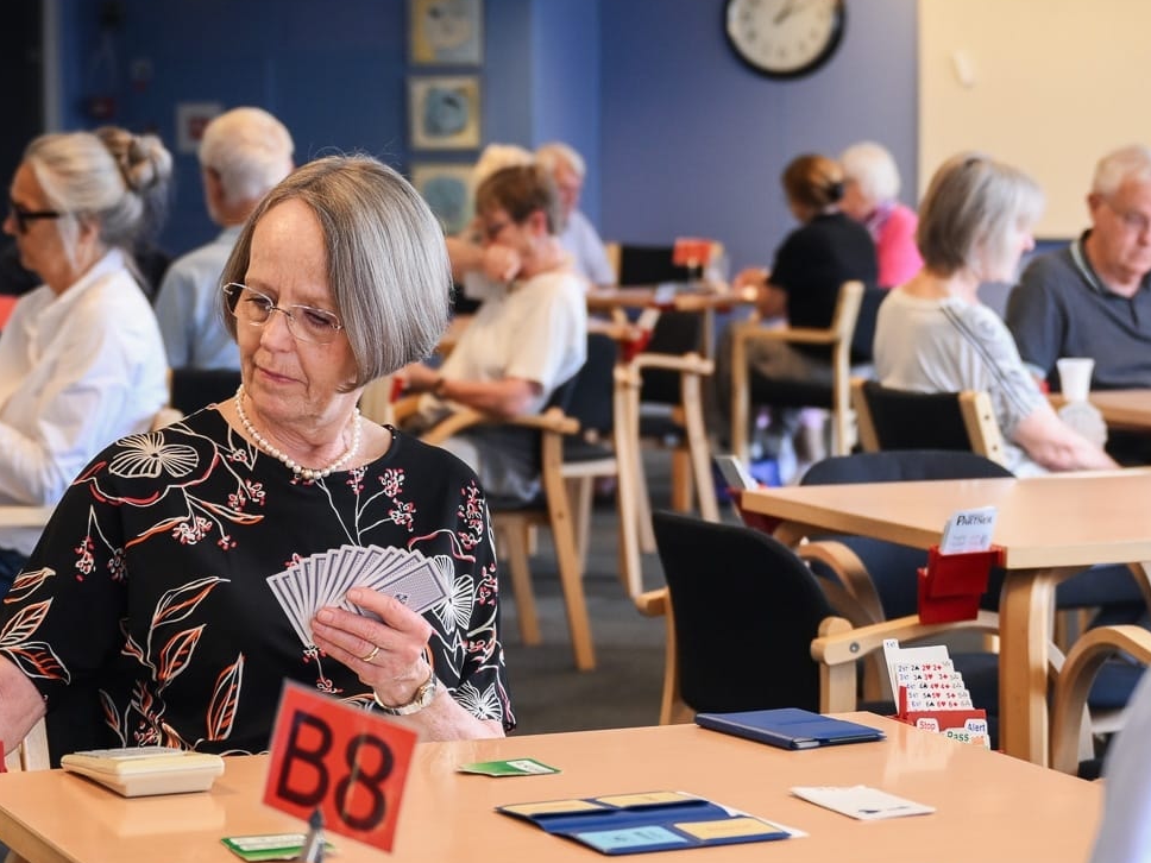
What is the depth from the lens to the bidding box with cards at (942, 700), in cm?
238.5
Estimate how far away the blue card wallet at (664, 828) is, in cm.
178.8
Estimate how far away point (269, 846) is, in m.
1.713
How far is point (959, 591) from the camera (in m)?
3.100
